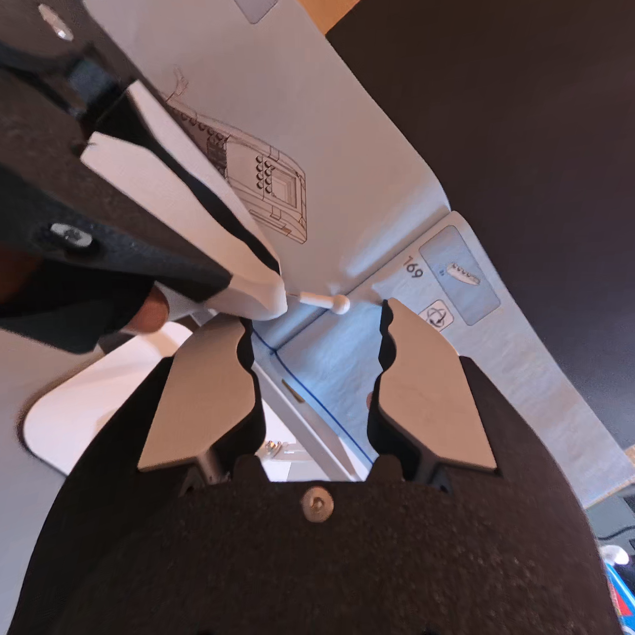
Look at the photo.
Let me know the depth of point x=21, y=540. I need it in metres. 0.15 m
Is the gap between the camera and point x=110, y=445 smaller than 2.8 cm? no
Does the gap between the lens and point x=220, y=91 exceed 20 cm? no
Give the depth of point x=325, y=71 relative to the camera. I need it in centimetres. 14 cm
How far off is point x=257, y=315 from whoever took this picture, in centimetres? 11 cm
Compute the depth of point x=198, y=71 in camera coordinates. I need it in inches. 6 in
